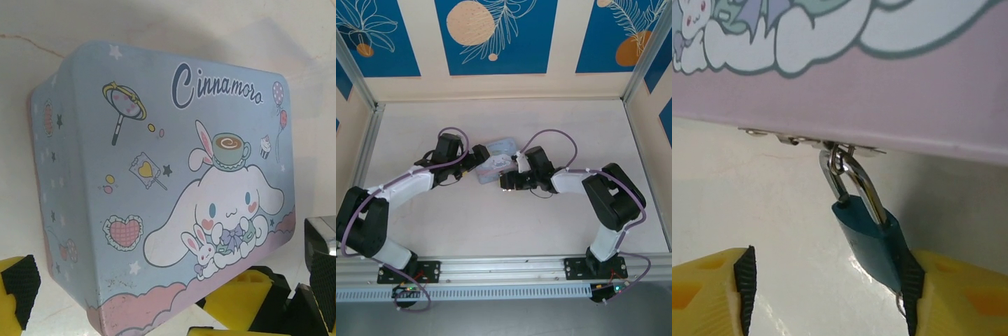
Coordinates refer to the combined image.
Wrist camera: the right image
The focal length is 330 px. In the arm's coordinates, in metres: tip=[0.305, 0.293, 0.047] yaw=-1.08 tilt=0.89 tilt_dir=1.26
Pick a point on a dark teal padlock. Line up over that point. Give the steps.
Dark teal padlock: pixel (870, 238)
Going straight down, the gripper lands at: (855, 257)
Error right in the picture ≈ 0.012 m
Error up in the picture ≈ 0.008 m
Picture right, in the arm's axes = (cos(yaw), sin(yaw)) = (cos(-1.08), sin(-1.08)) = (0.471, -0.882)
Picture up, in the arm's axes = (-sin(yaw), cos(yaw)) = (0.882, 0.471)
Move = error right * picture right + error up * picture up = 0.012 * (0.471, -0.882) + 0.008 * (0.882, 0.471) = (0.013, -0.007) m
Goal = tip + move = (0.305, 0.293) + (0.013, -0.007) = (0.318, 0.286) m
Distance to move = sqrt(0.013^2 + (-0.007)^2) = 0.015 m
Lined up already (within 0.02 m)? 0.015 < 0.02, so yes
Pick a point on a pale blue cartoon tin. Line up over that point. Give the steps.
Pale blue cartoon tin: pixel (910, 71)
Going straight down, the gripper lands at: (855, 257)
Error right in the picture ≈ 0.045 m
Error up in the picture ≈ 0.036 m
Picture right, in the arm's axes = (cos(yaw), sin(yaw)) = (cos(-1.08), sin(-1.08)) = (0.471, -0.882)
Picture up, in the arm's axes = (-sin(yaw), cos(yaw)) = (0.882, 0.471)
Move = error right * picture right + error up * picture up = 0.045 * (0.471, -0.882) + 0.036 * (0.882, 0.471) = (0.053, -0.023) m
Goal = tip + move = (0.305, 0.293) + (0.053, -0.023) = (0.358, 0.270) m
Distance to move = sqrt(0.053^2 + (-0.023)^2) = 0.058 m
Lined up already (within 0.02 m)? 0.058 >= 0.02, so no
